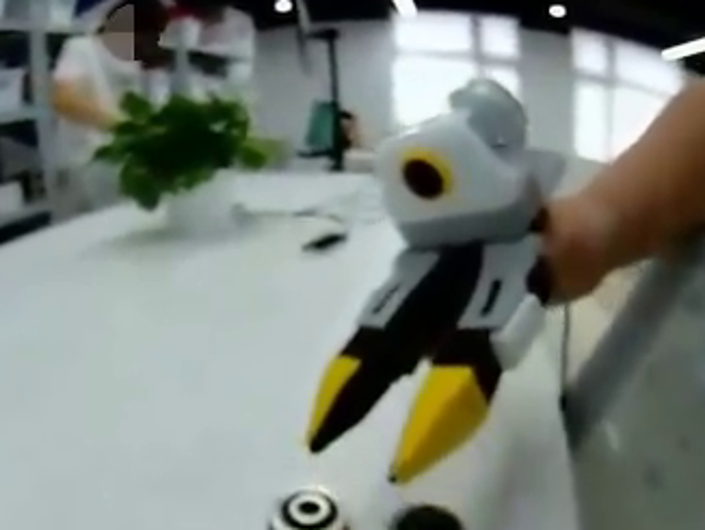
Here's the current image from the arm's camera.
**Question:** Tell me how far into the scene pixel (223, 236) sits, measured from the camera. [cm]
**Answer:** Its depth is about 86.3 cm.

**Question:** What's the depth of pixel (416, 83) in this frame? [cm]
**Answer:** Pixel (416, 83) sits about 475.3 cm away.

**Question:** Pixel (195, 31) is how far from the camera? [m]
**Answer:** I'd say 3.321 m.

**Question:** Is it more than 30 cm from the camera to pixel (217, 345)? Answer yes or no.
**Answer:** yes

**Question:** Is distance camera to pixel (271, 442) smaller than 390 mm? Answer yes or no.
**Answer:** yes

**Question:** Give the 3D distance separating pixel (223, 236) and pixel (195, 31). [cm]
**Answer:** It comes to 326.3 cm.

